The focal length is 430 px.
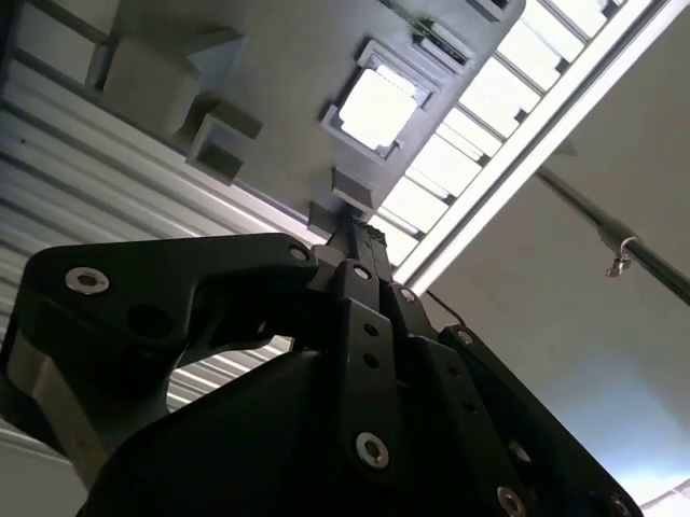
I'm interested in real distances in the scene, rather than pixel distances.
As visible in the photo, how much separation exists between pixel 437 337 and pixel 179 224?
0.291 m

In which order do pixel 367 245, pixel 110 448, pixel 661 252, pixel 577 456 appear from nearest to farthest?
1. pixel 110 448
2. pixel 577 456
3. pixel 367 245
4. pixel 661 252

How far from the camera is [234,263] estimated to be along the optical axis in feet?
0.306

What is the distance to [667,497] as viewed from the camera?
81.52 inches

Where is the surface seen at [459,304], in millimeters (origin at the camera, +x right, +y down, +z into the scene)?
(385, 155, 1421)

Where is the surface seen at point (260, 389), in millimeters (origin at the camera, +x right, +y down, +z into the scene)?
(-15, 23, 74)

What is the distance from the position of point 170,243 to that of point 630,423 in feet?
7.232

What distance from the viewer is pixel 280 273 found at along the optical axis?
0.101 meters

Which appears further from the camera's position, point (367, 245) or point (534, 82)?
point (534, 82)

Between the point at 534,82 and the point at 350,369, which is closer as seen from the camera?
the point at 350,369

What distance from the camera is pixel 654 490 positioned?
206.1 cm

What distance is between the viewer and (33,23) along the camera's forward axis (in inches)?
10.75

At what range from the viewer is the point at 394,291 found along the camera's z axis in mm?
123

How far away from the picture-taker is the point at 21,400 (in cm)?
7.6

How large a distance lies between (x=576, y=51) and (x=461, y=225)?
146mm

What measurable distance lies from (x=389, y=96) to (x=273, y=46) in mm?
83

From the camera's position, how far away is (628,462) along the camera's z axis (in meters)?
1.931

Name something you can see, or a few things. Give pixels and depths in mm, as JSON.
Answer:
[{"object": "cpu", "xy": [377, 108], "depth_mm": 285}]
